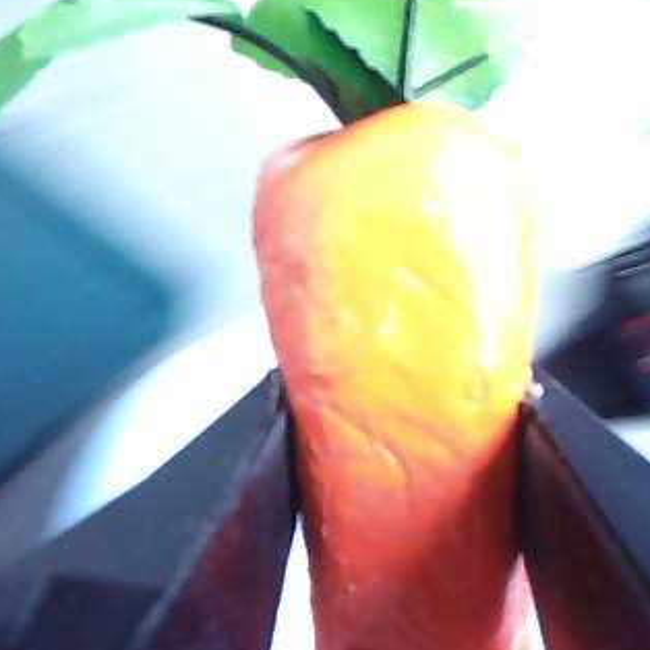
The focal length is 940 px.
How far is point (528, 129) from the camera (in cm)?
72.7
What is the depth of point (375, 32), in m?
0.109
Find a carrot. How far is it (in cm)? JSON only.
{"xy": [392, 220], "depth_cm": 10.2}
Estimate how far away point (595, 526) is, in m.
0.093
